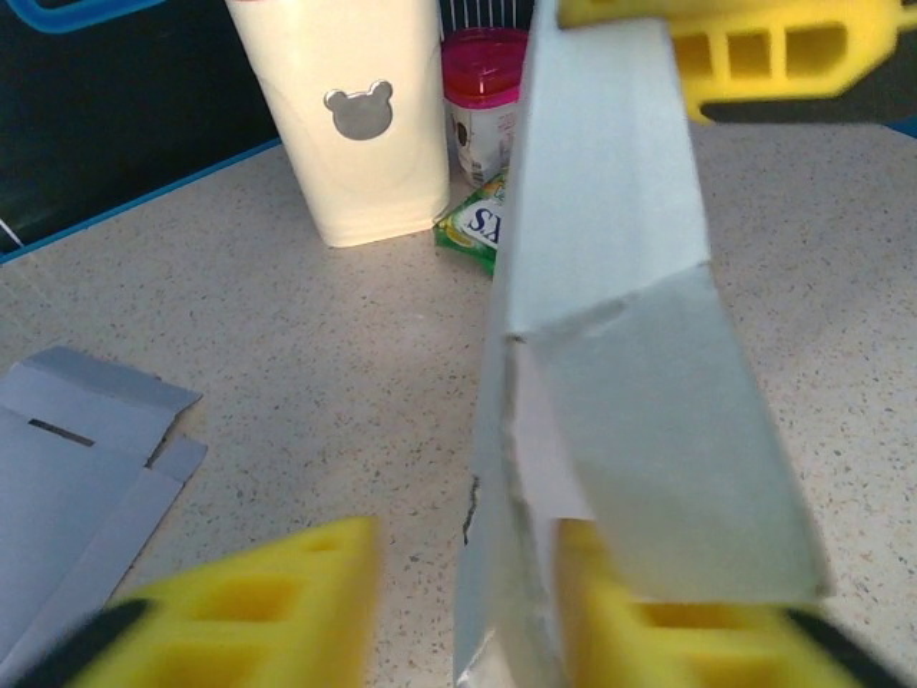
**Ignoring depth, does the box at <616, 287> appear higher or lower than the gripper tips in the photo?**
Higher.

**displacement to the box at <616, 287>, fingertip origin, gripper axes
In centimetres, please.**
Right: 2.0 cm / up: 4.6 cm / forward: 0.2 cm.

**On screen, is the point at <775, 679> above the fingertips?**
No.

